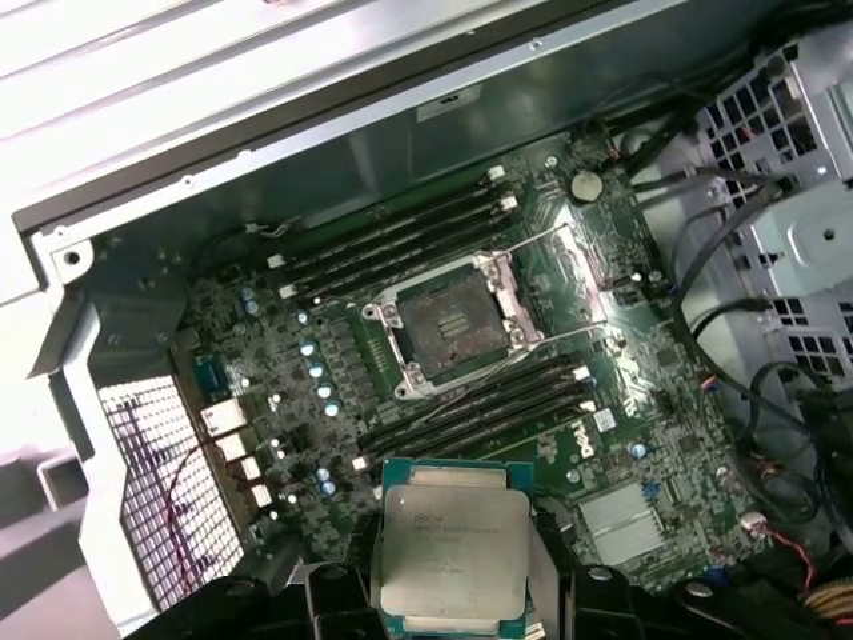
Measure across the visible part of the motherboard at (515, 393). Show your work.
Actual size ≈ 29.4 cm
Endpoints: (241, 486), (678, 338)
Apparent size = √((678 - 241)² + (486 - 338)²) = 461 px
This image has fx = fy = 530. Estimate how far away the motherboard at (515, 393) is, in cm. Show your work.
Distance = focal length × actual size / apparent size = 530 × 29.4 / 461 = 33.8 cm
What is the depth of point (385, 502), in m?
0.155
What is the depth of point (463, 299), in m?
0.340
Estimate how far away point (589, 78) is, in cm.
27.4
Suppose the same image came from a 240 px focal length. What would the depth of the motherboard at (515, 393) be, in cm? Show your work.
Distance = focal length × actual size / apparent size = 240 × 29.4 / 461 = 15.3 cm
